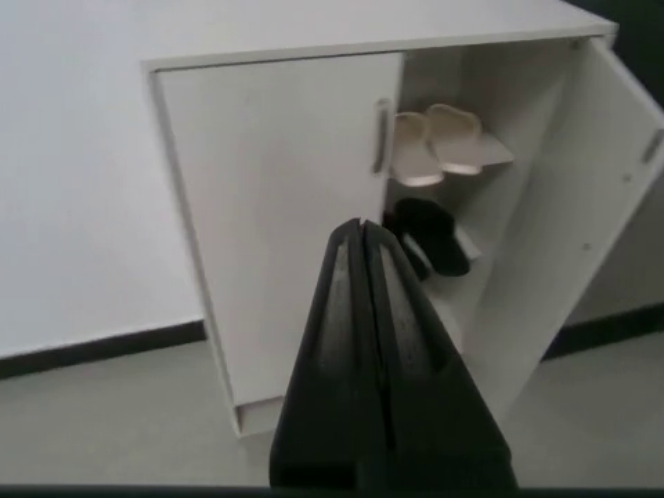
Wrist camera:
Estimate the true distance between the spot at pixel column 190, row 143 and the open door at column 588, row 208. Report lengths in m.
~0.466 m
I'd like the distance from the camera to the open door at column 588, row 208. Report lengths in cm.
~55.4 cm
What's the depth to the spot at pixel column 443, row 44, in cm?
~42.6 cm
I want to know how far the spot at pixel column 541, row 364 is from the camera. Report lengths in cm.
~100.4 cm
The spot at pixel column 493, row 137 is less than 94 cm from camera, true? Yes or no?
yes
